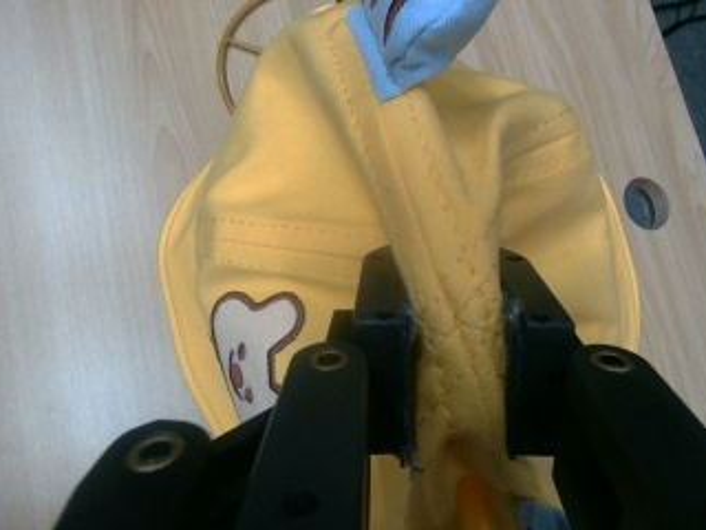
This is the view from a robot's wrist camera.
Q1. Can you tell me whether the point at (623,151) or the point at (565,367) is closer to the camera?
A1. The point at (565,367).

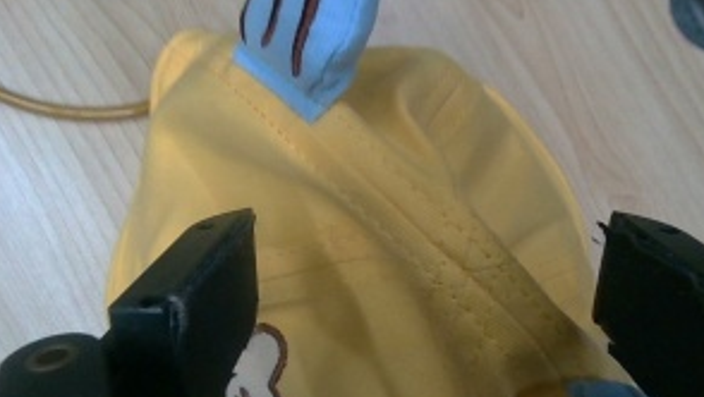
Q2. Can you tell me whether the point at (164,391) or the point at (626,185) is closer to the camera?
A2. The point at (164,391).

